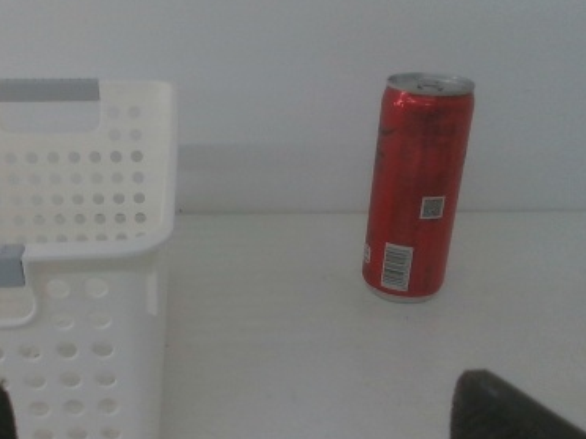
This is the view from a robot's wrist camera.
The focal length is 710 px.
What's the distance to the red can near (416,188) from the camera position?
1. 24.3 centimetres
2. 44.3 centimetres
2. 44.3 centimetres
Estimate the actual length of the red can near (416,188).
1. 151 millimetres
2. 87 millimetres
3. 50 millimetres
1. 151 millimetres
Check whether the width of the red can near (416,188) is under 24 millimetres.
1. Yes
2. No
2. No
